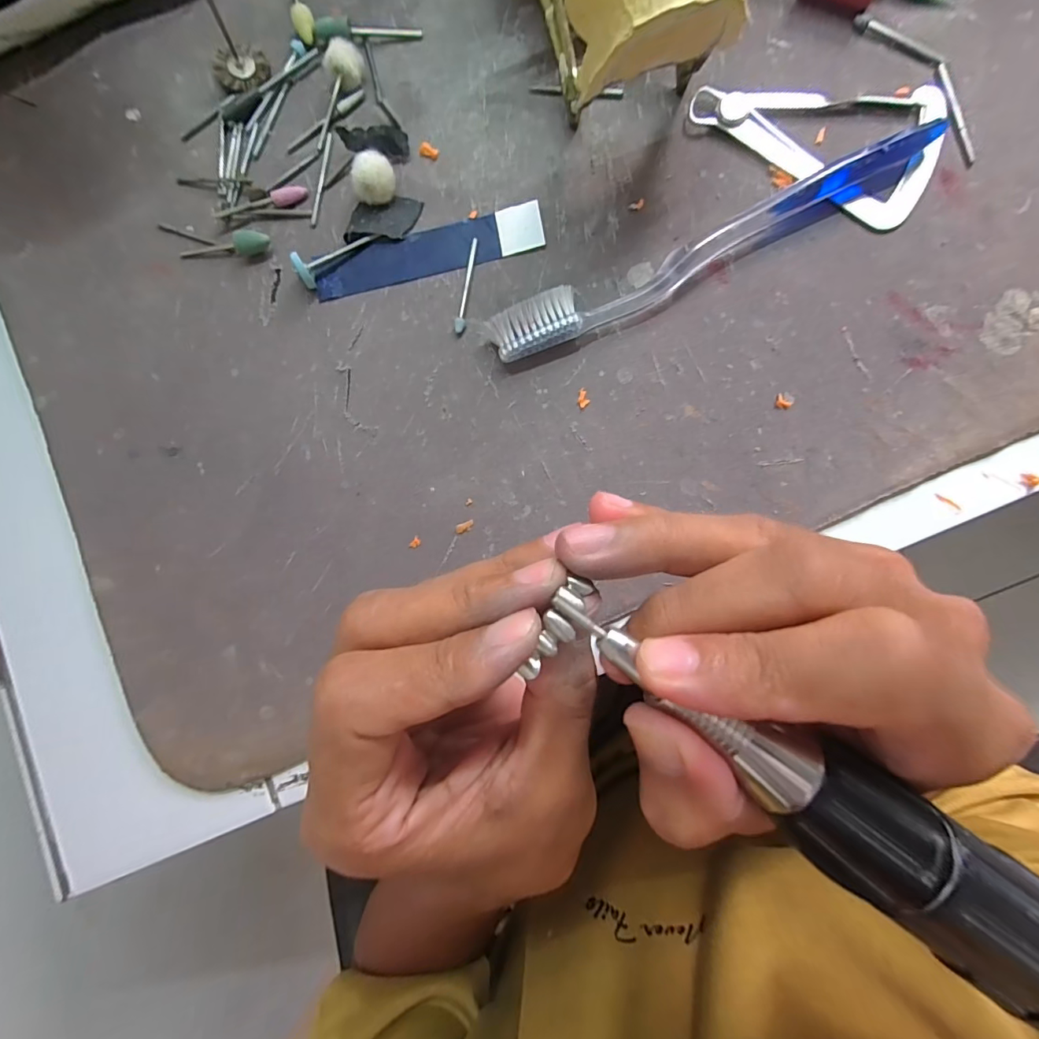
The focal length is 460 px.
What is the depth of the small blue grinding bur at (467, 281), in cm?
20.1
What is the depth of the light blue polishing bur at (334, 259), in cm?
20.3
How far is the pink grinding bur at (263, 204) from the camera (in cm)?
21.3
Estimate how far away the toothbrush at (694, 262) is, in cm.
18.7
